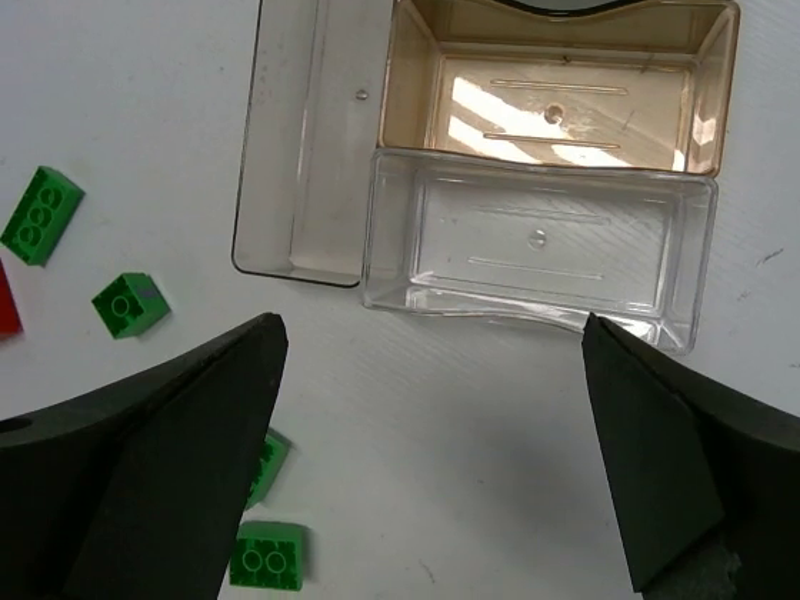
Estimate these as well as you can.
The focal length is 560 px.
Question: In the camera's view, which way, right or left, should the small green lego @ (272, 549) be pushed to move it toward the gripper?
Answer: right

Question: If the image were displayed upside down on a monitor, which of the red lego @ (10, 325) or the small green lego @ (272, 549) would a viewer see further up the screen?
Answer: the small green lego

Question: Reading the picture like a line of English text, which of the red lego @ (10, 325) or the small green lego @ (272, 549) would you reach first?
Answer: the red lego

